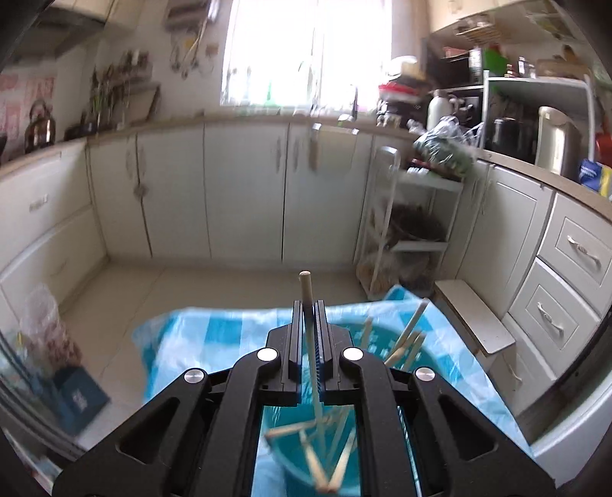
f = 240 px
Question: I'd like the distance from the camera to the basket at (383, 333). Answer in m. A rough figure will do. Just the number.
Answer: 0.36

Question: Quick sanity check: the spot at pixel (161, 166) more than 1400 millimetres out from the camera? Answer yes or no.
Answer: No.

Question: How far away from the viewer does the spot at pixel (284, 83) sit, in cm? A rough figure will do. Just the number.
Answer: 125

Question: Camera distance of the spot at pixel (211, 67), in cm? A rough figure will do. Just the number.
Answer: 110

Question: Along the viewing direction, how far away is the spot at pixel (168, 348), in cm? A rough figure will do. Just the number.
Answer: 28

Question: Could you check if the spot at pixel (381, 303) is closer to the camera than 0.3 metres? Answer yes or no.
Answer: No.

